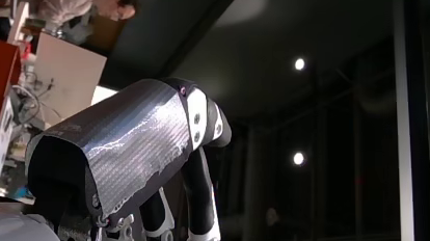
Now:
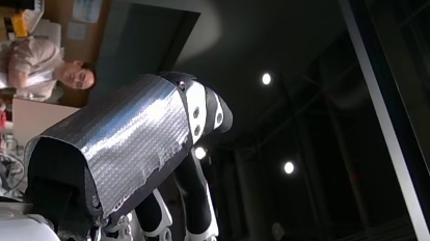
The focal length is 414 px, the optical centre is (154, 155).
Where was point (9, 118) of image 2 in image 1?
[33, 51]
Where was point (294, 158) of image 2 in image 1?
[306, 150]
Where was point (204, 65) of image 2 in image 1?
[241, 34]
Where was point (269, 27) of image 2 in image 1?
[316, 11]
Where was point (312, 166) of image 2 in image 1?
[321, 161]
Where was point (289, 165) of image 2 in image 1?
[299, 156]
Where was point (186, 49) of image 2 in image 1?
[227, 14]
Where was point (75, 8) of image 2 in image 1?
out of view
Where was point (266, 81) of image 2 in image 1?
[298, 66]
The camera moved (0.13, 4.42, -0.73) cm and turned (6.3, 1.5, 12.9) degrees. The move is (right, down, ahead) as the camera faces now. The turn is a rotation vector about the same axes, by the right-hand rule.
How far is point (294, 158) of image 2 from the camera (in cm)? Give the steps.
Match in image 1: (306, 150)
Lens distortion: small
With the camera's turn undone = (306, 150) rotated by (-6.3, -1.5, -12.9) degrees = (294, 163)
Parallax in y = 163 - 158 = 5 px, too small to triangulate
Estimated depth ~ 458.0 cm
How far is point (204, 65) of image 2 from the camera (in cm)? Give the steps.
Match in image 1: (241, 34)
Lens distortion: small
With the camera's turn undone = (241, 34) rotated by (-6.3, -1.5, -12.9) degrees = (204, 68)
Parallax in y = 68 - 65 = 3 px, too small to triangulate
Estimated depth ~ 443.0 cm
